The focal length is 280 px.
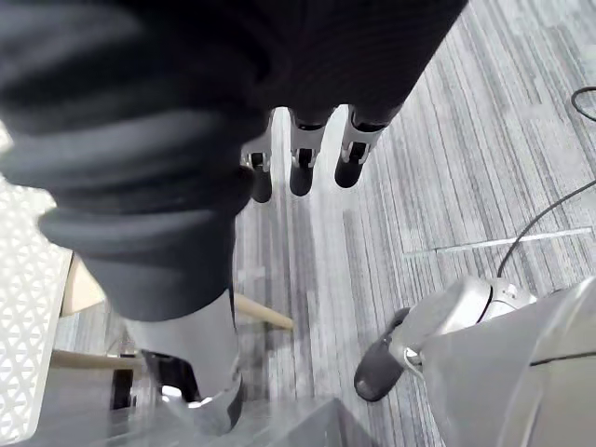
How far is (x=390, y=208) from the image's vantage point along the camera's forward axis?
64.6cm

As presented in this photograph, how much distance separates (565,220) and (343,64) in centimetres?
69.0

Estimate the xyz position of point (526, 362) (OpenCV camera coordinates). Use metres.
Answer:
(0.082, 0.045, 0.096)

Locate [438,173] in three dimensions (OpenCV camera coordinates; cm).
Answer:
(33.5, -13.5, 63.4)

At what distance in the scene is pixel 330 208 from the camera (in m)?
0.694

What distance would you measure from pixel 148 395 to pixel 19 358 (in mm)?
538

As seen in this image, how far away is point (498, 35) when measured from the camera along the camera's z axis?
0.679 meters

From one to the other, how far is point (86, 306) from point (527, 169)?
77.3 centimetres

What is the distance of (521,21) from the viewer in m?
0.669

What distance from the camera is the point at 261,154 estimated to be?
150mm

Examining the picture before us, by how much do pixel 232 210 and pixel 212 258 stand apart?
0.011 m

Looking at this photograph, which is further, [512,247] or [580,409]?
[512,247]

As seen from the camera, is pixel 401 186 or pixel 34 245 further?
pixel 401 186

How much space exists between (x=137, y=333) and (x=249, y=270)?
2.156 ft

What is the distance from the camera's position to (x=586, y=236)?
50.8cm

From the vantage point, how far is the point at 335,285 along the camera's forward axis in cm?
63.3

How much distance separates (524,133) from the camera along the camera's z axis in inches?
23.46

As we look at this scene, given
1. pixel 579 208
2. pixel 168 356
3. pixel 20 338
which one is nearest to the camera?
pixel 168 356

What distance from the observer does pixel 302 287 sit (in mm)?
657

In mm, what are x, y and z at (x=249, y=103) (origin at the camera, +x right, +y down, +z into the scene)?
(-8, -25, 55)

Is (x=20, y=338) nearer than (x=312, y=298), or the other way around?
(x=20, y=338)

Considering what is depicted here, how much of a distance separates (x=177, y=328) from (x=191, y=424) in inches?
1.55

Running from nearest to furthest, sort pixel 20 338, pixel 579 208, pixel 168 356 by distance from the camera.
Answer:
pixel 168 356 < pixel 20 338 < pixel 579 208
